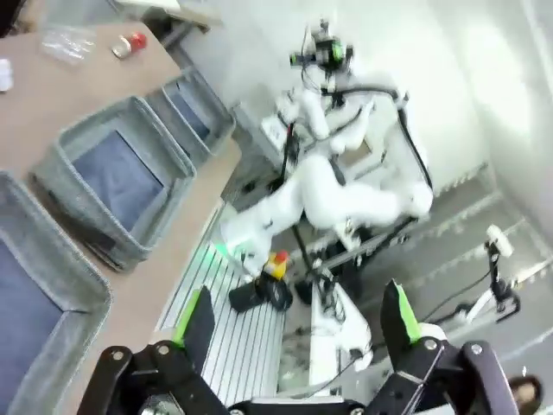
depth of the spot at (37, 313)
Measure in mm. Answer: 290 mm.
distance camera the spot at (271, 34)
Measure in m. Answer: 2.932 m.
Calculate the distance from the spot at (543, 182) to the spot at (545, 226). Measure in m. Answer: 0.513 m.
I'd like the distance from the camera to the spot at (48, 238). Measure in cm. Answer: 30.6 cm.
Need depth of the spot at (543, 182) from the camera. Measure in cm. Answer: 205.5 cm.
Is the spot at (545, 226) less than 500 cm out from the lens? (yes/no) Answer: Yes.
